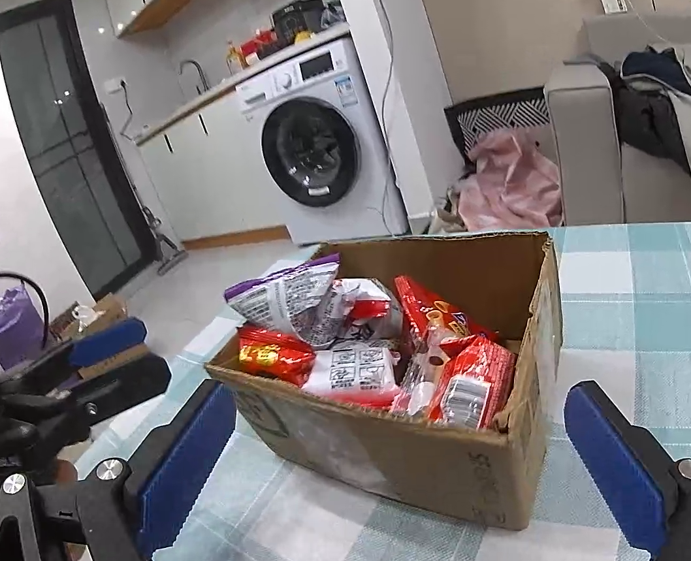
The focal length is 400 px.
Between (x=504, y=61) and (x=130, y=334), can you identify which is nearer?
(x=130, y=334)

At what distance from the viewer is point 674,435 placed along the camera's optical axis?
0.17 metres

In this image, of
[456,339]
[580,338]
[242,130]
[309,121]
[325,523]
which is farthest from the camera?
[242,130]

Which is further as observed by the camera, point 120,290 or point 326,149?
point 120,290

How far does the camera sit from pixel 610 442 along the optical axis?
0.07m

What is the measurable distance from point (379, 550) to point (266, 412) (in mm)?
111

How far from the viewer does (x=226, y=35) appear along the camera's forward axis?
6.943 ft

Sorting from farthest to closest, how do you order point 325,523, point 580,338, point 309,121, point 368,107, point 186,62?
point 186,62, point 309,121, point 368,107, point 580,338, point 325,523

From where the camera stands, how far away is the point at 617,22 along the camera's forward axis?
3.489ft

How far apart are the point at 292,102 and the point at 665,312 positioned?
5.040 feet

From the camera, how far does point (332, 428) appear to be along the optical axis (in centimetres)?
19.6

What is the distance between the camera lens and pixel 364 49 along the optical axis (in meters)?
1.30

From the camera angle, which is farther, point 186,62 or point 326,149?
point 186,62

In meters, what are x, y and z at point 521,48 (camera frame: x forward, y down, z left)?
(1.438, -1.045, -0.751)

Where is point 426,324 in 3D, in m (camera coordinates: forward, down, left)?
(0.253, 0.028, -0.052)

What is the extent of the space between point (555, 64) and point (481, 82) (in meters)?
0.37

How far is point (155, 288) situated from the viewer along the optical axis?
236.5 centimetres

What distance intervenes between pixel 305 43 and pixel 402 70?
0.42 meters

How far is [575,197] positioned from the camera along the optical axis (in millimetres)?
1024

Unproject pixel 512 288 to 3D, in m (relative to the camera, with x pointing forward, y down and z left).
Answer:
(0.266, 0.006, -0.118)

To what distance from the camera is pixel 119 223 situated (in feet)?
7.79

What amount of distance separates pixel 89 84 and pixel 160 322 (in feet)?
5.43

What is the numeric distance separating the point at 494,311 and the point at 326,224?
1.55 m
